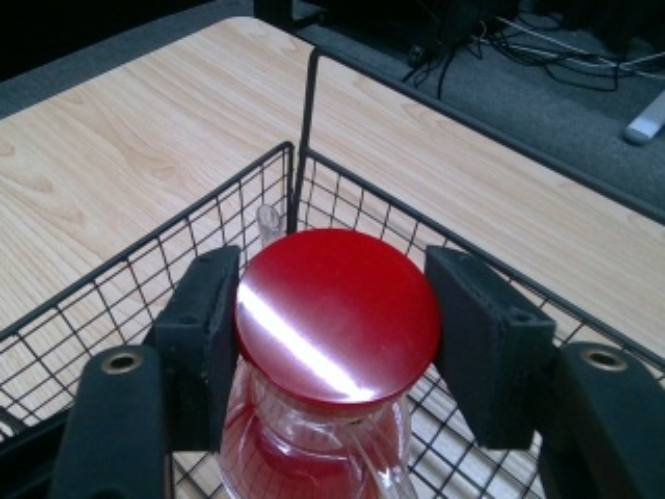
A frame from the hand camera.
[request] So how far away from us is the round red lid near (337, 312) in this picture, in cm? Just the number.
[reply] 8
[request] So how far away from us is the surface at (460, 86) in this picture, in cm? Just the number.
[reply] 151
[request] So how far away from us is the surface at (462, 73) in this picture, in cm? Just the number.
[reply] 155
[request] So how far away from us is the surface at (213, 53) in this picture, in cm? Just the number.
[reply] 37
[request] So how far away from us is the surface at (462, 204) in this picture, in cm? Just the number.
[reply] 29
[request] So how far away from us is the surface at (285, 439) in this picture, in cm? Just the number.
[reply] 9
